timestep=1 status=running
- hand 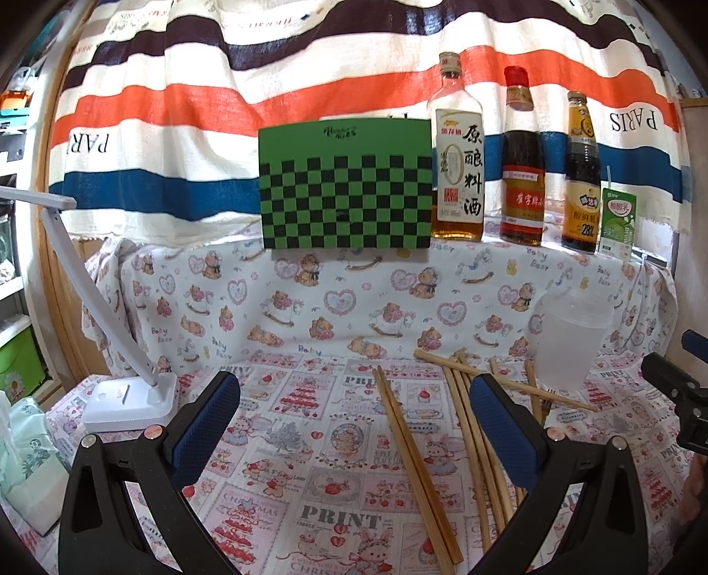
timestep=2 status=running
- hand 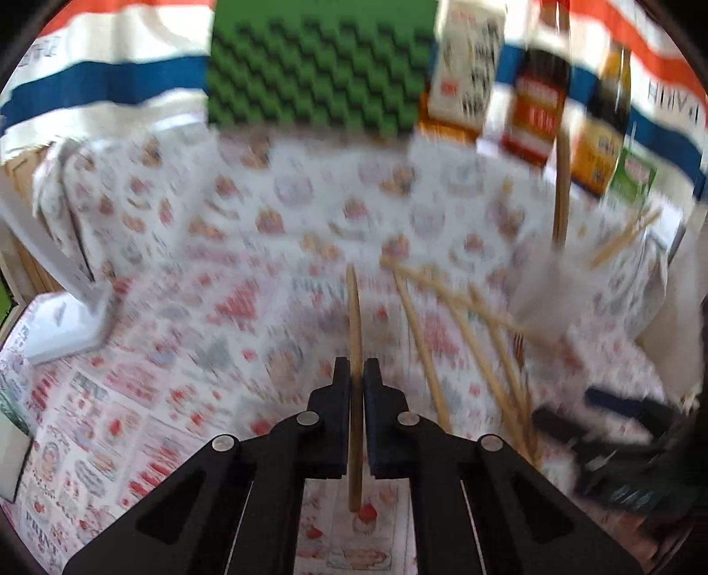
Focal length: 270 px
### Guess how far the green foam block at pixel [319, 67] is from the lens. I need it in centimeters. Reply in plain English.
Seen from the camera, the green foam block at pixel [319, 67] lies at a depth of 14.3 centimeters.

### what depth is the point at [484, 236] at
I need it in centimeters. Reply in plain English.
The point at [484, 236] lies at roughly 25.9 centimeters from the camera.

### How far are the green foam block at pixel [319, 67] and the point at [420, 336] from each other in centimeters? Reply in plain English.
As the crow flies, the green foam block at pixel [319, 67] to the point at [420, 336] is 23.1 centimeters.

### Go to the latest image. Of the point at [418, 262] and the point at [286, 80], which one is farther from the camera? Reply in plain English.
Between the point at [418, 262] and the point at [286, 80], the one that lies farther from the camera is the point at [418, 262].

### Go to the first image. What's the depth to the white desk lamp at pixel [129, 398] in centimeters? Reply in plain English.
The depth of the white desk lamp at pixel [129, 398] is 20.5 centimeters.

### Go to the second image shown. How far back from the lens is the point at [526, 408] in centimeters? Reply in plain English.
The camera depth at the point at [526, 408] is 17.7 centimeters.

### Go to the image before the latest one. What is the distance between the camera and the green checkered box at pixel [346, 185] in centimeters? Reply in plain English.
Seen from the camera, the green checkered box at pixel [346, 185] lies at a depth of 24.4 centimeters.

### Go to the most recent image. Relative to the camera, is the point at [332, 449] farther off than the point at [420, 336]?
No

